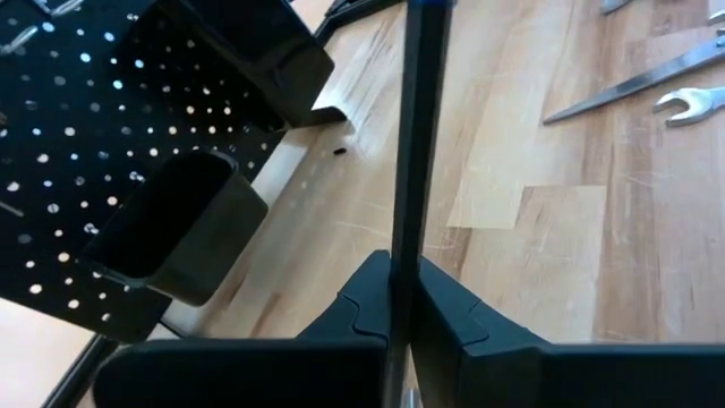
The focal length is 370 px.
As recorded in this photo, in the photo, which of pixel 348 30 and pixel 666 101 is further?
pixel 348 30

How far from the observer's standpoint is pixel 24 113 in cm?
25.4

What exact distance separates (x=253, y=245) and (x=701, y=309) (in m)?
0.318

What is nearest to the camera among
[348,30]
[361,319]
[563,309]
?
[361,319]

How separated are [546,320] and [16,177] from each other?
1.134 feet

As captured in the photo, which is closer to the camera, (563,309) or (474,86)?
(563,309)

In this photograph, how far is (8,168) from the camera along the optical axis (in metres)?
0.249

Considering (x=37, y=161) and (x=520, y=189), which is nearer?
(x=520, y=189)

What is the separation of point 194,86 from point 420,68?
0.335 m

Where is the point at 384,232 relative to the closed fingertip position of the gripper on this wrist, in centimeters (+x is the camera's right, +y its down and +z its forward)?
(0.3, -0.1, 15.7)

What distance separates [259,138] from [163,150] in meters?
0.096

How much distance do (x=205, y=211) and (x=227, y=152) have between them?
0.498ft

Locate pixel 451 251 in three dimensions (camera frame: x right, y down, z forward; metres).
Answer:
(0.053, 0.027, 0.226)

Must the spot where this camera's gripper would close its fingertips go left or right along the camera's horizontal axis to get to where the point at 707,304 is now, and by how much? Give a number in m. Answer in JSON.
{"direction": "right", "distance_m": 0.126}

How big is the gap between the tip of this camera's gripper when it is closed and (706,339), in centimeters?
12.8

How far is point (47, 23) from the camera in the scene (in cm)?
26.0

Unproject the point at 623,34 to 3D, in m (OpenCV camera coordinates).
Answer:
(0.184, -0.123, 0.259)

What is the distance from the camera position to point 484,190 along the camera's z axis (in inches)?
9.49

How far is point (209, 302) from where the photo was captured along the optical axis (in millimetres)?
333

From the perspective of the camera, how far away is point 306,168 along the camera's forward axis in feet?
1.269

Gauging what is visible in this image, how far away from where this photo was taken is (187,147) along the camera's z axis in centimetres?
33.3

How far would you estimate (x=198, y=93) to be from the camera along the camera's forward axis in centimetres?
33.8

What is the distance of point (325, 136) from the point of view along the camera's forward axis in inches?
16.00

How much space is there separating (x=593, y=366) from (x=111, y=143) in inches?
13.69

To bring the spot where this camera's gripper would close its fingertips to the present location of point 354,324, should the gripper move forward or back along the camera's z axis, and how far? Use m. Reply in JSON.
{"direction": "back", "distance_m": 0.046}

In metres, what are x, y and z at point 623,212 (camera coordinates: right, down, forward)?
(0.131, 0.003, 0.184)

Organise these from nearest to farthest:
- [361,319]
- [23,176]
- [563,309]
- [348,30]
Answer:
[361,319] < [563,309] < [23,176] < [348,30]
